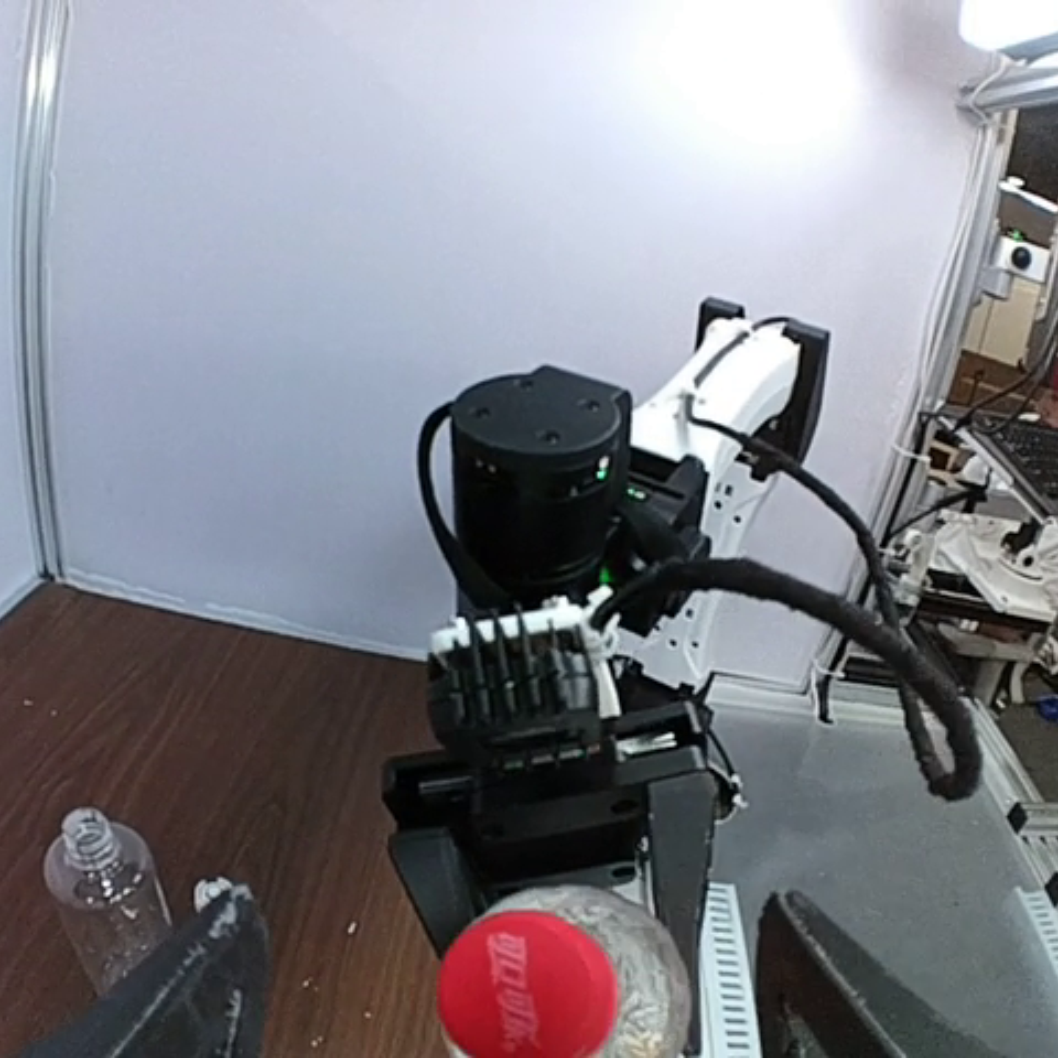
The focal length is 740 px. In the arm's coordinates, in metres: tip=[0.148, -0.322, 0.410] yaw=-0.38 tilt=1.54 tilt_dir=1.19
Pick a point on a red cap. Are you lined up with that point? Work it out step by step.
Red cap: at (525, 990)
Where the gripper would land if it went straight down: (491, 1019)
Error right in the image: about 0.006 m
Error up in the image: about 0.004 m
Image right, in the arm's axes = (cos(yaw), sin(yaw)) = (cos(-0.38), sin(-0.38)) = (0.929, -0.371)
Image up, in the arm's axes = (-sin(yaw), cos(yaw)) = (0.371, 0.929)
Move = error right * image right + error up * image up = 0.006 * (0.929, -0.371) + 0.004 * (0.371, 0.929) = (0.007, 0.001) m
Goal = tip + move = (0.148, -0.322) + (0.007, 0.001) = (0.155, -0.321) m
Length of the move = sqrt(0.007^2 + 0.001^2) = 0.007 m
Lined up (within 0.02 m)? 0.007 < 0.02, so yes
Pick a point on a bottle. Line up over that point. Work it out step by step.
Bottle: at (100, 871)
Where the gripper would land if it went straight down: (491, 1019)
Error right in the image: about -0.197 m
Error up in the image: about 0.168 m
Image right, in the arm's axes = (cos(yaw), sin(yaw)) = (cos(-0.38), sin(-0.38)) = (0.929, -0.371)
Image up, in the arm's axes = (-sin(yaw), cos(yaw)) = (0.371, 0.929)
Move = error right * image right + error up * image up = -0.197 * (0.929, -0.371) + 0.168 * (0.371, 0.929) = (-0.121, 0.229) m
Goal = tip + move = (0.148, -0.322) + (-0.121, 0.229) = (0.027, -0.093) m
Length of the move = sqrt((-0.121)^2 + 0.229^2) = 0.259 m
Lined up before the move (within 0.02 m)? 0.259 >= 0.02, so no
